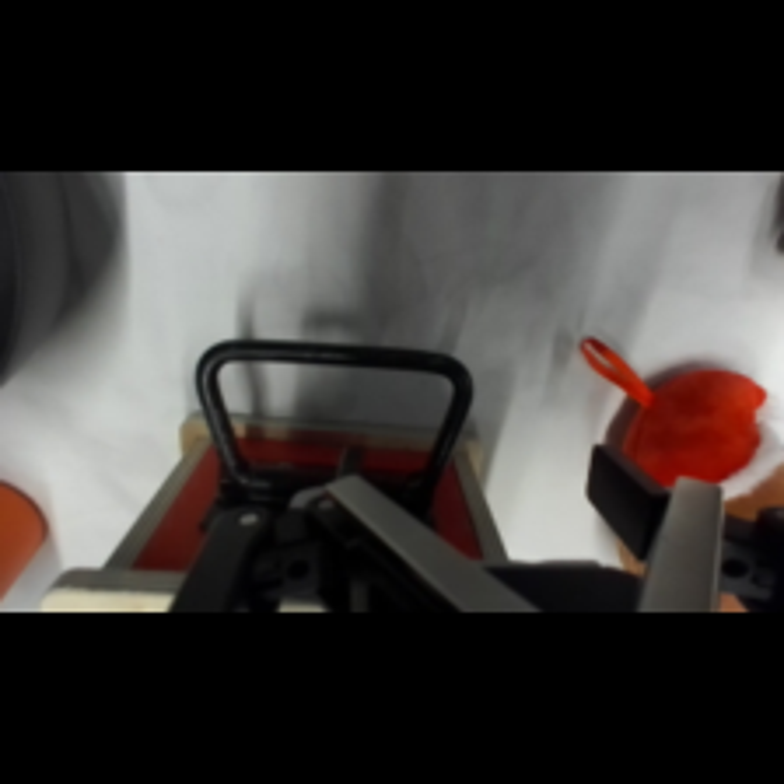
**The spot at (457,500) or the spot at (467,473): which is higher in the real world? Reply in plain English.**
The spot at (457,500) is higher.

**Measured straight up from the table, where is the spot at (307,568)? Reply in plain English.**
Its height is 123 millimetres.

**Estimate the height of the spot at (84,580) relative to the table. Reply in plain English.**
It's 104 millimetres up.

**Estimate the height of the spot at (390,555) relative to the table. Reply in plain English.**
It's 136 millimetres up.

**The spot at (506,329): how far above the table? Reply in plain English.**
It's 0 millimetres up.

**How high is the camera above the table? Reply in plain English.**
It's 201 millimetres up.

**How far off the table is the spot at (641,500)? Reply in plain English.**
Its height is 110 millimetres.

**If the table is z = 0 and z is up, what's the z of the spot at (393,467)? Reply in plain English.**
It's 21 millimetres up.

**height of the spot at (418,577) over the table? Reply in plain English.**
Its height is 143 millimetres.

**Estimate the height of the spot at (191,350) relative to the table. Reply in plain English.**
Its height is 0 millimetres.

